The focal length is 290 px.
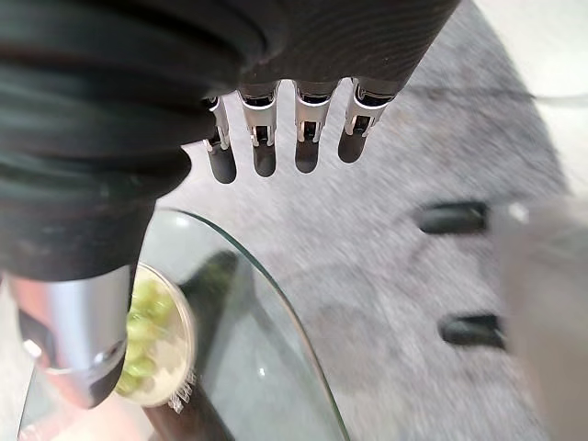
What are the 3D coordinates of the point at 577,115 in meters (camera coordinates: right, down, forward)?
(0.542, -0.221, 0.520)

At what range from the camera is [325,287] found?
73.4 centimetres

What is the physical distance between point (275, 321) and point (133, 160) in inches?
12.72

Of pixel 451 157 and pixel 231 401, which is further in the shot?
pixel 451 157

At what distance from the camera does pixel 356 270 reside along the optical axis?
697mm

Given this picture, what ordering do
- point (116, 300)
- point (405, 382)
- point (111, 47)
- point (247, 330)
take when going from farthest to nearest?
point (405, 382), point (247, 330), point (116, 300), point (111, 47)

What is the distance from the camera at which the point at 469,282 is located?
61.0cm

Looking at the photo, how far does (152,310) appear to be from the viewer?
38.2 cm

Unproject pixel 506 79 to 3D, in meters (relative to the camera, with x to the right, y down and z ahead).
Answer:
(0.435, -0.301, 0.556)

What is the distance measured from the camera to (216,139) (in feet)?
0.47

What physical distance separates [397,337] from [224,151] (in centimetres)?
66.2

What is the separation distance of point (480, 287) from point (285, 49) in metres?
0.69

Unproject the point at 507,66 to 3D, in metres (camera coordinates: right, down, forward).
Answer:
(0.436, -0.325, 0.554)

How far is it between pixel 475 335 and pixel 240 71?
700 mm

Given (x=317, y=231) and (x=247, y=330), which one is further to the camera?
(x=317, y=231)

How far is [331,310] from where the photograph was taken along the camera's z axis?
28.94 inches

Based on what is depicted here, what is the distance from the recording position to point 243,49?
0.06 meters

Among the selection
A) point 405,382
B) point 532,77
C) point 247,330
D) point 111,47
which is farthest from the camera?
point 405,382

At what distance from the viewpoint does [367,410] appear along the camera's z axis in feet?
2.38

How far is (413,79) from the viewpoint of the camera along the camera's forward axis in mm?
615

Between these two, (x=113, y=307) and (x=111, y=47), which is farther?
(x=113, y=307)

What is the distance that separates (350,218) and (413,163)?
178 millimetres
